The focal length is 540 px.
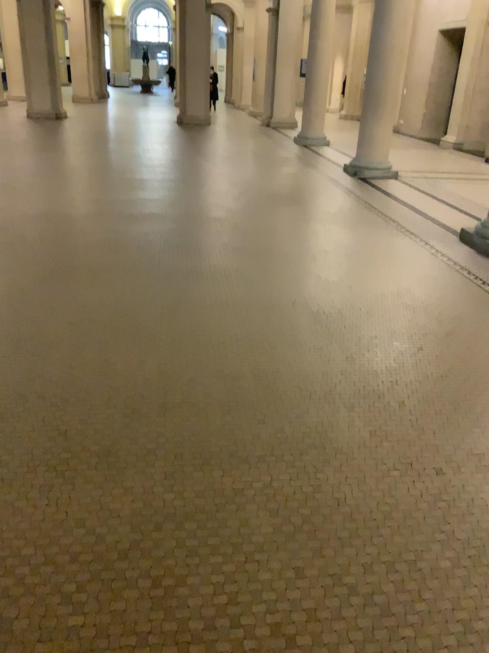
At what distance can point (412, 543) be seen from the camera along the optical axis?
195 centimetres

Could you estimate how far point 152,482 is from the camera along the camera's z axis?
7.17 ft

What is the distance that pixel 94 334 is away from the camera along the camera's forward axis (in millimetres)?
3381

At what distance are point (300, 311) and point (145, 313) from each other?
110cm

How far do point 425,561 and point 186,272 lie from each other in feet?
10.1

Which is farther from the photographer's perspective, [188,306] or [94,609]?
[188,306]

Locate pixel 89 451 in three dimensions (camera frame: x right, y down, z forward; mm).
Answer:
(-668, 571, 2338)

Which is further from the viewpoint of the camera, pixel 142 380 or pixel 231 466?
pixel 142 380

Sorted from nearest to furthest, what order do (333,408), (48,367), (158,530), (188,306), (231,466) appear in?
(158,530)
(231,466)
(333,408)
(48,367)
(188,306)

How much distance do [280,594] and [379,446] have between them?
944 mm

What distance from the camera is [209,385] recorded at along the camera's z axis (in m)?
2.89

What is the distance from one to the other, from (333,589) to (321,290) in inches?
108

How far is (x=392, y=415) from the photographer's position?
2699 millimetres

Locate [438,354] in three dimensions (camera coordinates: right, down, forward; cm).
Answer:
(120, 22, 333)

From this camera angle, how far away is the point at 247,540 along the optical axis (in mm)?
1923

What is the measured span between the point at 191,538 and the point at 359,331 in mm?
2048

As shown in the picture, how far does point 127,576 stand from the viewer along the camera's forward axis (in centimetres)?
177

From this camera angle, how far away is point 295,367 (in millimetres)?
3117

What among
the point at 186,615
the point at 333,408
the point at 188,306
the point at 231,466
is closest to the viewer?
the point at 186,615

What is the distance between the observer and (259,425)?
257cm

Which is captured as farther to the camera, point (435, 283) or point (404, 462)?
point (435, 283)

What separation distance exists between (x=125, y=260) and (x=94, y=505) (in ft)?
9.54

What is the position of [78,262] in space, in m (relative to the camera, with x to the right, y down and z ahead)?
(-1.38, -0.48, 4.54)
